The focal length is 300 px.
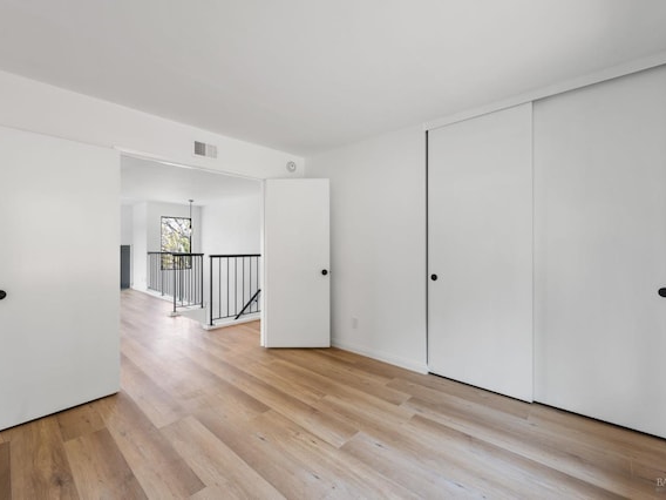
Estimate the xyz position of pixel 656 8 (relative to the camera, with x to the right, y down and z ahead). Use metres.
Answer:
(1.67, -1.25, 1.60)

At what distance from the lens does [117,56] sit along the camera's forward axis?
1873 mm

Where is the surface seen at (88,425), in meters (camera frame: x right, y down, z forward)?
(-1.73, 1.24, 2.03)

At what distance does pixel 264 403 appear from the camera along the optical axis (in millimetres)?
2383

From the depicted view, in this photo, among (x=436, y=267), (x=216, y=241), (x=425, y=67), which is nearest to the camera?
(x=425, y=67)

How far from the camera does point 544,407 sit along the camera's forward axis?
240cm

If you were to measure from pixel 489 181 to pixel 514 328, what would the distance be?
1266 millimetres

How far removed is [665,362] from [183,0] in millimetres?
3519

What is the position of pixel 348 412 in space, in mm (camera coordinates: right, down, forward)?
(117, 1242, 2279)

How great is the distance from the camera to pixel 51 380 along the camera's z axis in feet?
7.05

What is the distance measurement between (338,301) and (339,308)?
90 mm

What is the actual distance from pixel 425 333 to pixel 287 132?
256 cm

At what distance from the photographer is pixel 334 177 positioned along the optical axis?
383 cm

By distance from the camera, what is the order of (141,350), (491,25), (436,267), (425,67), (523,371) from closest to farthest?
(491,25) < (425,67) < (523,371) < (436,267) < (141,350)

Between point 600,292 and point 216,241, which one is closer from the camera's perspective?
point 600,292

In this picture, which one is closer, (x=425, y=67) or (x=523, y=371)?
(x=425, y=67)

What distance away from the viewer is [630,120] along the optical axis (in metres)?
2.10

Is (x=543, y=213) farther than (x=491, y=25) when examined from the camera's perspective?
Yes

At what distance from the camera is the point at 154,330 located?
433 centimetres

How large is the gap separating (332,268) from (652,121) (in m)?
3.00

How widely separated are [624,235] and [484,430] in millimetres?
1643

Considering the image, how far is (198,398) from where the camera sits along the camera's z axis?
7.96ft

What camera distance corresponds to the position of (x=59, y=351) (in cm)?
219
